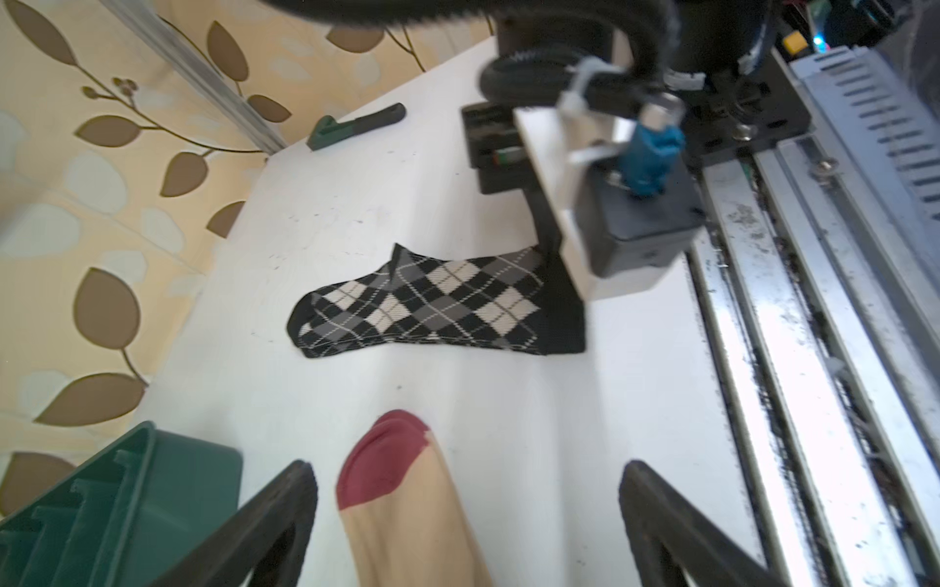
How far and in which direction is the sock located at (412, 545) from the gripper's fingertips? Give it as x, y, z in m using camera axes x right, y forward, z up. (-0.035, 0.111, -0.097)
